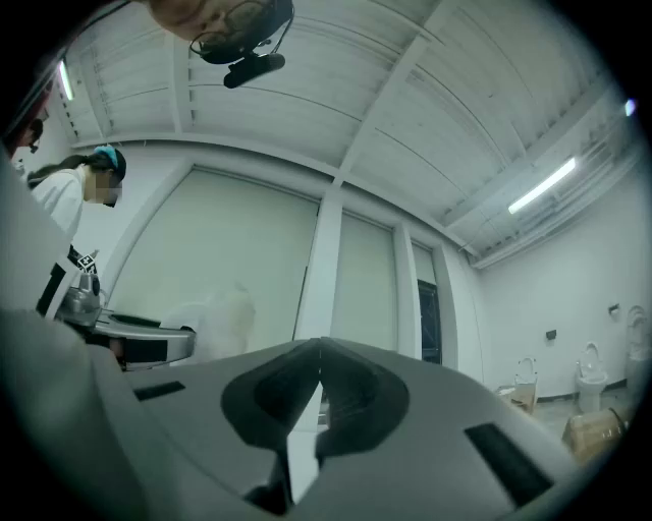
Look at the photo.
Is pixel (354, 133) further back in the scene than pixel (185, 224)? Yes.
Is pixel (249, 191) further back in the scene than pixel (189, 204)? Yes.
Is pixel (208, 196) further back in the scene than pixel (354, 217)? No.
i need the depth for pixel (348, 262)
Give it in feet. 5
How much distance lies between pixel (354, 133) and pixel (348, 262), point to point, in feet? 4
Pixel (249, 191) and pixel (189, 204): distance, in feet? 2
